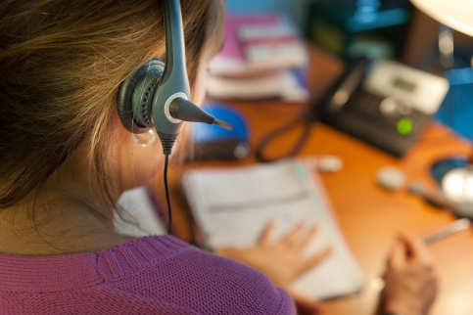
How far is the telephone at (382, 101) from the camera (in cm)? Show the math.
Edge pixels: (338, 78), (429, 120)
Physical span parallel to the image plane ≈ 13.8 cm
Span in pixels = √((429 - 338)² + (120 - 78)²) = 100 px
Focal length ≈ 1070 px
Distance from the camera = focal length × physical span / span in pixels = 1070 × 13.8 / 100 = 147.7 cm
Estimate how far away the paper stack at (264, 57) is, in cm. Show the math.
Edge pixels: (210, 63), (308, 63)
Physical span parallel to the image plane ≈ 14.0 cm
Span in pixels = 308 - 210 = 98 px
Distance from the camera = focal length × physical span / span in pixels = 1070 × 14.0 / 98 = 152.9 cm
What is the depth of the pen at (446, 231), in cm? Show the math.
Edge pixels: (422, 240), (469, 221)
Physical span parallel to the image plane ≈ 6.3 cm
Span in pixels = √((469 - 422)² + (240 - 221)²) = 51 px
Distance from the camera = focal length × physical span / span in pixels = 1070 × 6.3 / 51 = 132.2 cm
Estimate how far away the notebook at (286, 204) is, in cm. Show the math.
Edge pixels: (183, 175), (362, 288)
Physical span parallel to the image plane ≈ 26.2 cm
Span in pixels = √((362 - 183)² + (288 - 175)²) = 212 px
Distance from the camera = focal length × physical span / span in pixels = 1070 × 26.2 / 212 = 132.2 cm
